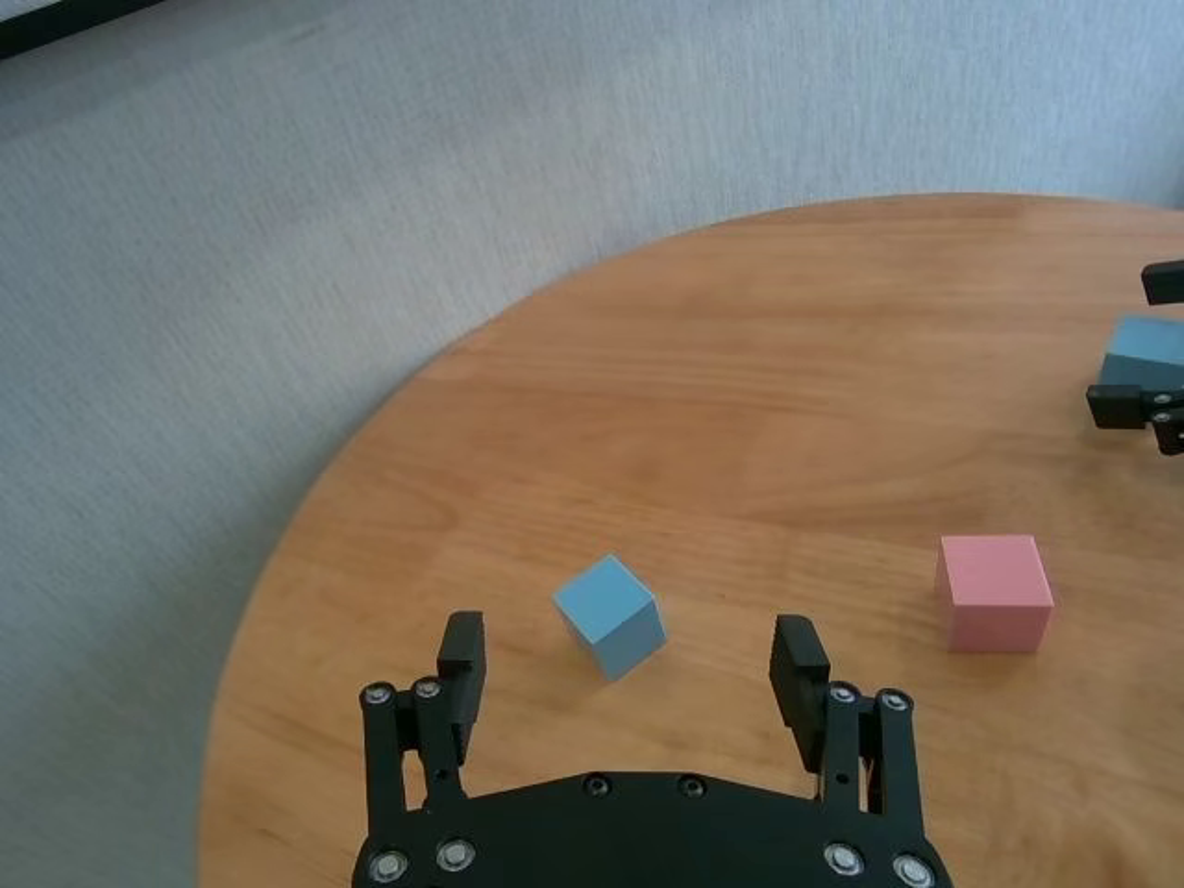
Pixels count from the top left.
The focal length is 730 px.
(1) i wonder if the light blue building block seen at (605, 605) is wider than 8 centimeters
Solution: no
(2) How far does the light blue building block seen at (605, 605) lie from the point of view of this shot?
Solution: ~28.0 centimeters
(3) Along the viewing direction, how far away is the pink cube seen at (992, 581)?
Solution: ~24.7 centimeters
